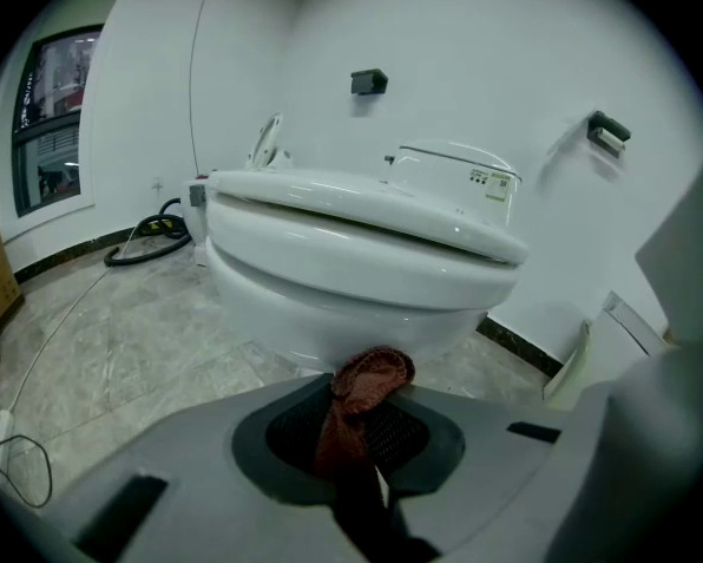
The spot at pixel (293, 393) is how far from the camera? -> About 0.078 m.
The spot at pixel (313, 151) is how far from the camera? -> About 1.061 m.
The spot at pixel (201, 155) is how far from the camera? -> About 0.960 m.
